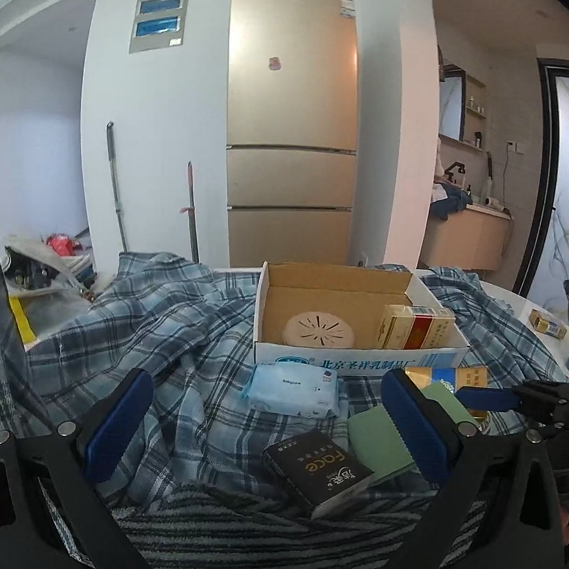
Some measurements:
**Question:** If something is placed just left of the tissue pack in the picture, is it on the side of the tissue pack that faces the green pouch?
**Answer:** no

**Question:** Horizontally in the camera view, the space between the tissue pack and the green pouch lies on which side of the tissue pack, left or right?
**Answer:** right

